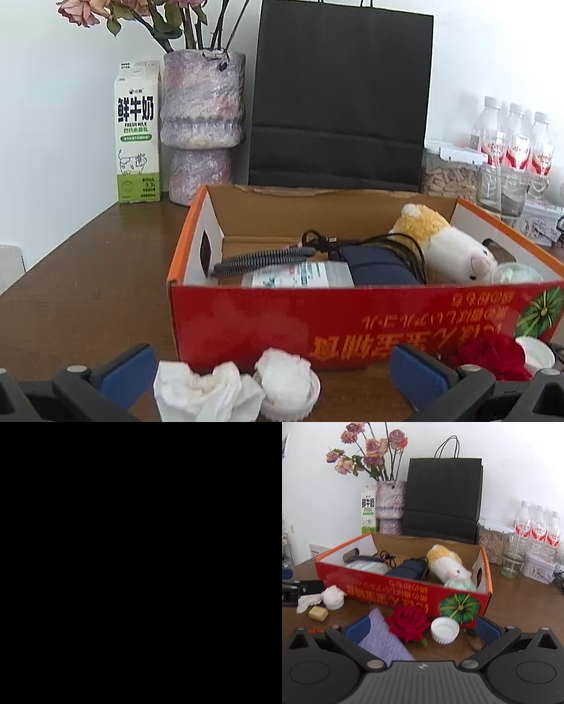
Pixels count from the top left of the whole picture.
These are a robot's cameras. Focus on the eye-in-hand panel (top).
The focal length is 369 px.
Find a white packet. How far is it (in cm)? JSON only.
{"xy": [297, 276], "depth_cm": 27.5}
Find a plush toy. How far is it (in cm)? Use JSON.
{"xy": [445, 241], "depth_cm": 33.1}
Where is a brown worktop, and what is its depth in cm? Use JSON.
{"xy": [70, 281], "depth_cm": 33.9}
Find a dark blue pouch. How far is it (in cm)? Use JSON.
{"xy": [380, 266], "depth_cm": 31.8}
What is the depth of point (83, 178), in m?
0.67
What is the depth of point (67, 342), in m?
0.25
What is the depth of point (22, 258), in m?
0.76
